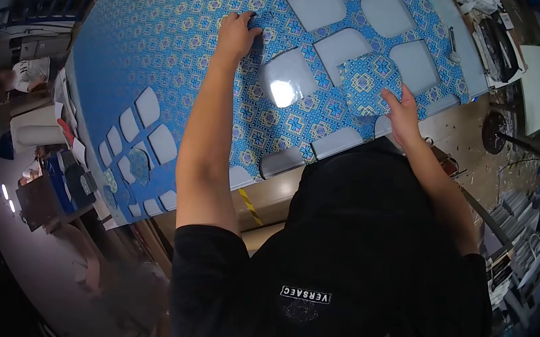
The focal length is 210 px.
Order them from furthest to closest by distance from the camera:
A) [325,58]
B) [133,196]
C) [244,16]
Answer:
[133,196] → [325,58] → [244,16]

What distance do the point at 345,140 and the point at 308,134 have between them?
9.1cm

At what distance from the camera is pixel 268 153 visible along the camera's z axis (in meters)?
0.534

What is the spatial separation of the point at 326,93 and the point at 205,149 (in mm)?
304

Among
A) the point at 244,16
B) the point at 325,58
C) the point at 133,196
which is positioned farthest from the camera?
the point at 133,196

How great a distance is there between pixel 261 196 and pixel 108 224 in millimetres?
1239

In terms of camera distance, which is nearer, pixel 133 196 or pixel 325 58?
pixel 325 58

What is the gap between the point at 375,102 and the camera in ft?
1.291

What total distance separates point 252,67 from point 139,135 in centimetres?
50.4

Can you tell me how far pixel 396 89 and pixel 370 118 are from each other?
9.5 centimetres

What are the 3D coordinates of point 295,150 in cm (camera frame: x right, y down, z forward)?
(6.2, -4.4, 51.2)

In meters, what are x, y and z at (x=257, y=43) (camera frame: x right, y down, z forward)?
(-0.030, -0.309, 0.440)

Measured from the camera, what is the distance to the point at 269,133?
513 millimetres

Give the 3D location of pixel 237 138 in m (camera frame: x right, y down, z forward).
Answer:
(-0.087, -0.080, 0.543)

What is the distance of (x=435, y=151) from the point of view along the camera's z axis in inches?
42.30

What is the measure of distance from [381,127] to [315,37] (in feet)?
0.876

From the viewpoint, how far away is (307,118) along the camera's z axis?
47.5cm

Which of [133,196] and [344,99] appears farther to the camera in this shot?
[133,196]

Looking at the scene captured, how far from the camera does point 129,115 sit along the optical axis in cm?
64.4

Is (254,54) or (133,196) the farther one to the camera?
(133,196)

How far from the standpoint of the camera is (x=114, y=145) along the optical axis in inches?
28.98

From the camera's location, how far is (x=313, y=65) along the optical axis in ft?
1.391

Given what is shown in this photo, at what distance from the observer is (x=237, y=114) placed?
1.701 ft
